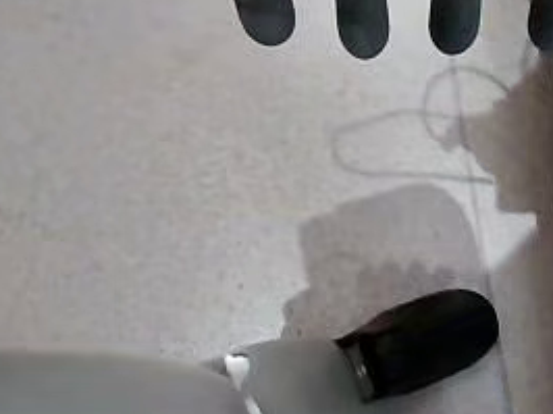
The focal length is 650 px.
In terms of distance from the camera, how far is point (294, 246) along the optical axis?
566 mm

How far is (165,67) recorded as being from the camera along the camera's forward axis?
2.009 feet

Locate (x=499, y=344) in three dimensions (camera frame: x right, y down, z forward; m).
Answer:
(0.188, 0.116, 0.525)

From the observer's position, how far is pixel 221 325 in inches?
22.40

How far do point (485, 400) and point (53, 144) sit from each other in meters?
0.440

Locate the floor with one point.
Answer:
(9, 92)

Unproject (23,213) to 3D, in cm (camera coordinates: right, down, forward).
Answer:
(-21.9, 0.6, 61.8)

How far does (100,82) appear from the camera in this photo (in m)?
0.623

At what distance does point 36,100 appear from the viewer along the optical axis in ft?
2.074

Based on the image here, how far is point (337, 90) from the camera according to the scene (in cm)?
57.9

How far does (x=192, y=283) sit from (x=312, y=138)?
16.4cm

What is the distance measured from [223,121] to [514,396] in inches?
13.60

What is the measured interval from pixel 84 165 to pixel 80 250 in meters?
0.076

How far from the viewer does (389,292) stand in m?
0.547

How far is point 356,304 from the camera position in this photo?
0.551 meters
